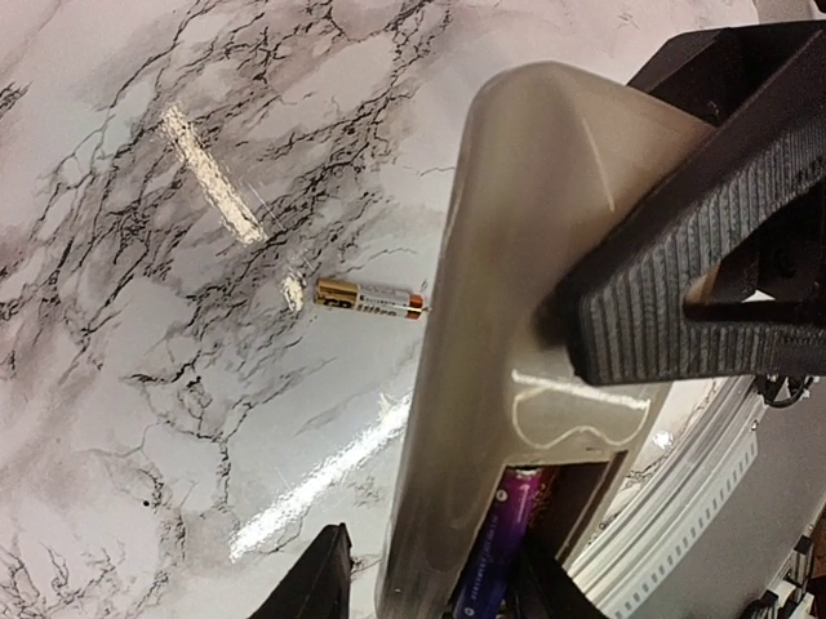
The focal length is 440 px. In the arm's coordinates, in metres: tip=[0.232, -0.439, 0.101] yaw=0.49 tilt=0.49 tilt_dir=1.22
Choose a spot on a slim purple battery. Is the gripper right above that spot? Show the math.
Slim purple battery: at (483, 583)
Going straight down, the gripper lands at: (425, 544)
Error right in the picture ≈ 0.005 m
Error up in the picture ≈ 0.001 m
Picture right, in the arm's axes = (cos(yaw), sin(yaw)) = (cos(0.49), sin(0.49)) = (0.882, 0.471)
Picture up, in the arm's axes = (-sin(yaw), cos(yaw)) = (-0.471, 0.882)
Move = error right × picture right + error up × picture up = 0.005 × (0.882, 0.471) + 0.001 × (-0.471, 0.882) = (0.004, 0.003) m
New position = tip + move = (0.232, -0.439) + (0.004, 0.003) = (0.236, -0.436) m
Distance to move = √(0.004² + 0.003²) = 0.005 m
Lined up (within 0.02 m)? 0.005 < 0.02, so yes
